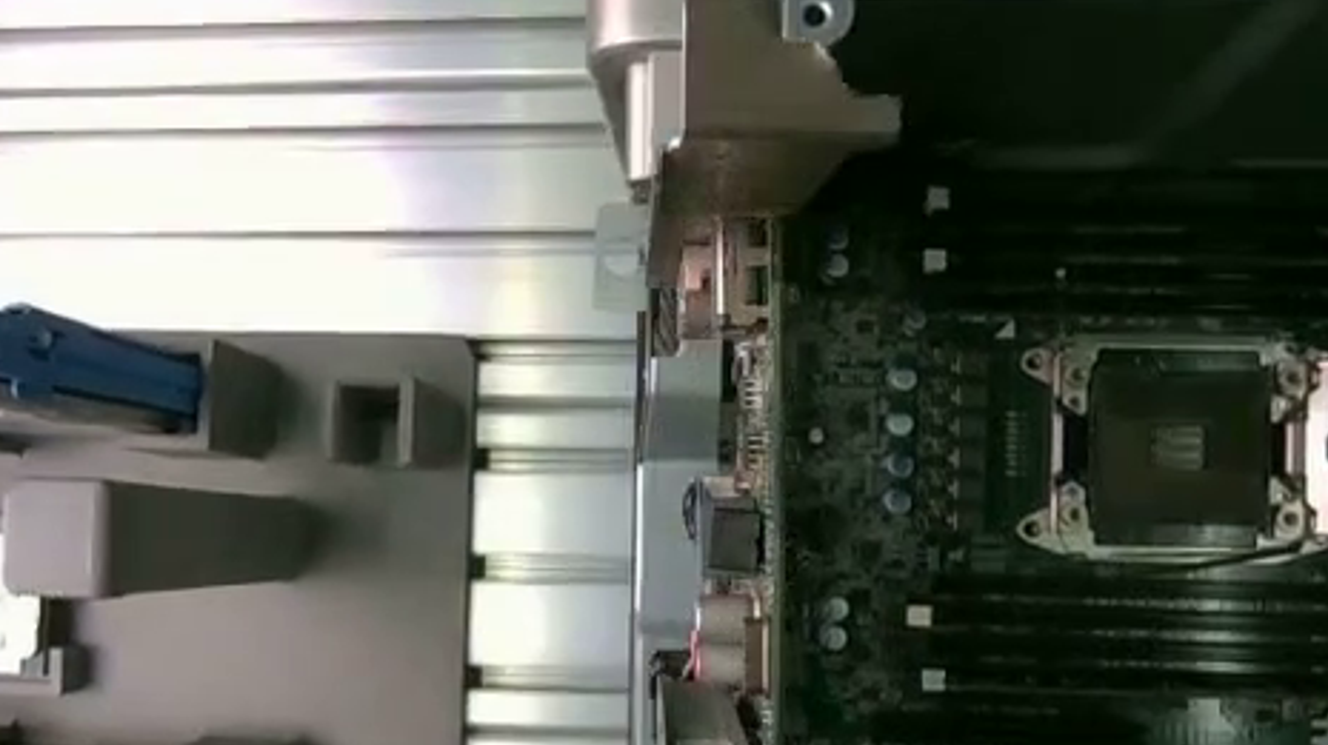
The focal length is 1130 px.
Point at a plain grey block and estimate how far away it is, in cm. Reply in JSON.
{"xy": [84, 538], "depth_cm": 27.2}
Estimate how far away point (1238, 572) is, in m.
0.367
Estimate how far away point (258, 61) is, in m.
0.422
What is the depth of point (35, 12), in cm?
43.1
